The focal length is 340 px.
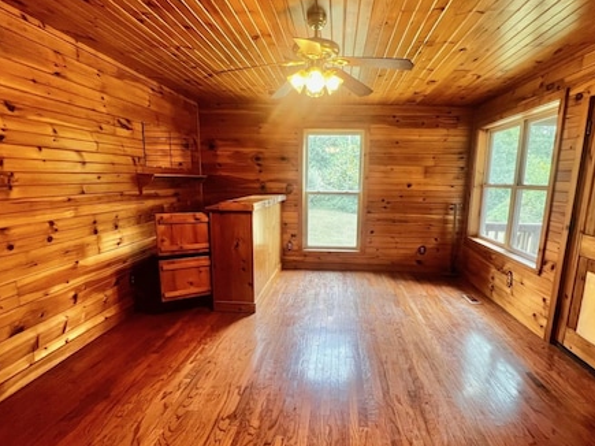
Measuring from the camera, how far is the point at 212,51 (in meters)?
3.03

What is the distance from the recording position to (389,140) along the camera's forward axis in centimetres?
494

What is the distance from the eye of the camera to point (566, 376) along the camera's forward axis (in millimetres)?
2249

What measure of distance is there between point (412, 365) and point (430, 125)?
141 inches

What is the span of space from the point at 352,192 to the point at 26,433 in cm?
430

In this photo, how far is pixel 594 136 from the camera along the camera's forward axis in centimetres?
247

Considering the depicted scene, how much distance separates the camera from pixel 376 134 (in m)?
4.95

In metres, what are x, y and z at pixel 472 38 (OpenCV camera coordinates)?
(1.31, -1.35, 2.55)

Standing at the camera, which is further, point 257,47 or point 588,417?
point 257,47

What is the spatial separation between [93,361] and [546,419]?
123 inches

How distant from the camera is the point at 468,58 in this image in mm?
2941

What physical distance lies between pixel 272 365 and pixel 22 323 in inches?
66.5

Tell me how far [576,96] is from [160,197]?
165 inches

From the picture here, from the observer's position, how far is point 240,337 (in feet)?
9.81

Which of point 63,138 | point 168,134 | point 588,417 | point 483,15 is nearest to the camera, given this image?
point 588,417

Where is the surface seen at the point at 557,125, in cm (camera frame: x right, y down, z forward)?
(225, -83, 285)

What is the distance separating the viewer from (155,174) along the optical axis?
3844mm

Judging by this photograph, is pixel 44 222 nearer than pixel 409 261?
Yes

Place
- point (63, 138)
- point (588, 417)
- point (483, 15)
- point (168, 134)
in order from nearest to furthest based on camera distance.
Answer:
point (588, 417)
point (483, 15)
point (63, 138)
point (168, 134)

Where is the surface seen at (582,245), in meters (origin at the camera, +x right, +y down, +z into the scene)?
(2.23, 0.18, 2.50)

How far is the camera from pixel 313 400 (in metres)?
2.08

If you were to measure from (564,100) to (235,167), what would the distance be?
3.96 m
